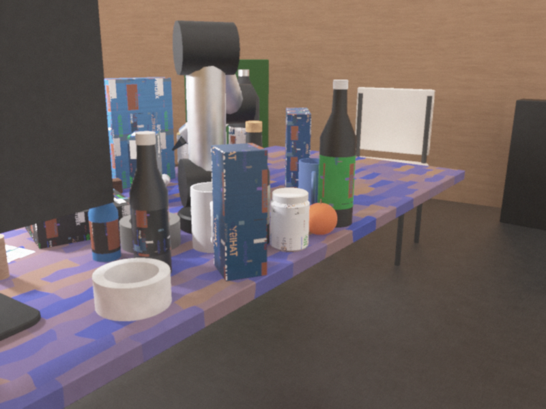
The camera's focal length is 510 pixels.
**Let me know how far beyond the point at (91,93) the point at (198,347) sits along the viewing direction.
A: 50.9cm
B: 24.9cm
C: 103.9cm
D: 12.2cm**
C

**How far from the camera would you say the bottle at (104,233) is?
A: 55.5cm
B: 86.5cm
C: 35.7cm
D: 22.9cm**
B

**I want to know how far the box at (296,142) is from the camera.
A: 121.1cm
B: 65.6cm
C: 19.2cm
D: 35.5cm**
A

**Distance to the point at (351,152) exceeds distance to the point at (99,372) by how much?
A: 82.8cm
B: 152.5cm
C: 44.9cm**
C

